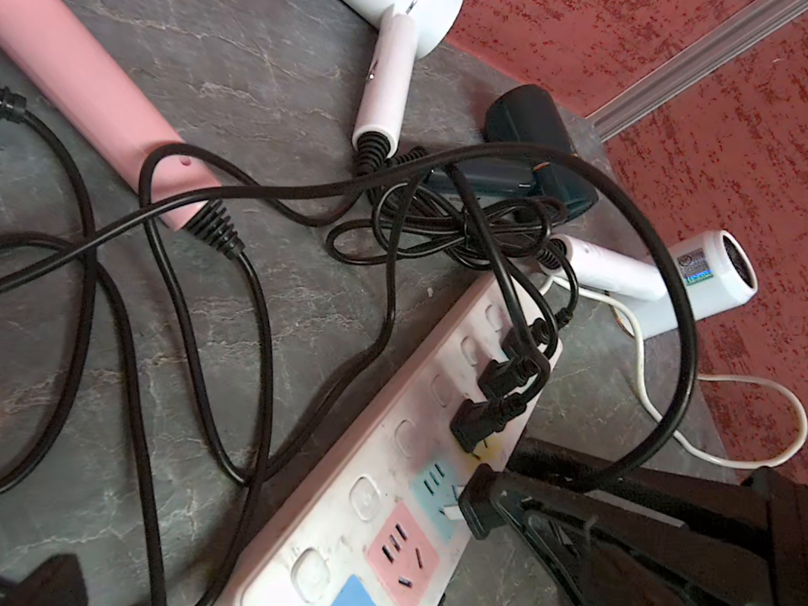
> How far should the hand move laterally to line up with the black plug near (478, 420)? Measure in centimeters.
7.9 centimeters to the right.
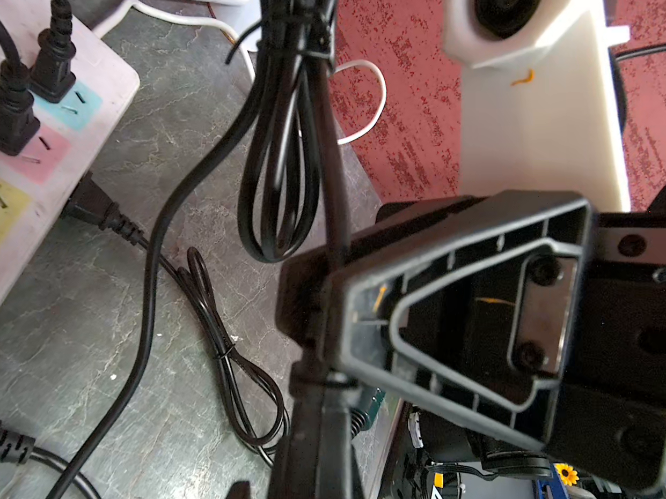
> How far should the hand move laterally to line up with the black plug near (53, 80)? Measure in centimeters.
12.6 centimeters to the left.
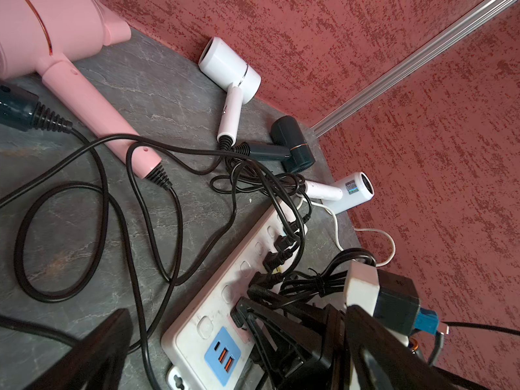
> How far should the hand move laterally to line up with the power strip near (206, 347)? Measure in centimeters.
2.9 centimeters to the left.
